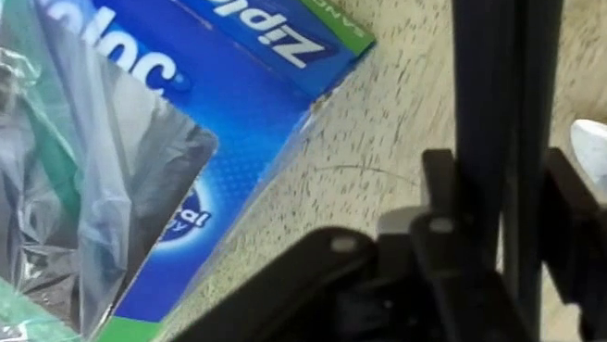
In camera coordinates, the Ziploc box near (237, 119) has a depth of 23.6 cm.
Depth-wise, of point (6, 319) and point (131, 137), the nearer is point (131, 137).
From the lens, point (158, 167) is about 25.7 cm away.
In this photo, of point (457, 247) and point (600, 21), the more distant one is point (600, 21).
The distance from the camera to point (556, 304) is 31.3 cm.
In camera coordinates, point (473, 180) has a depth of 14.5 cm.
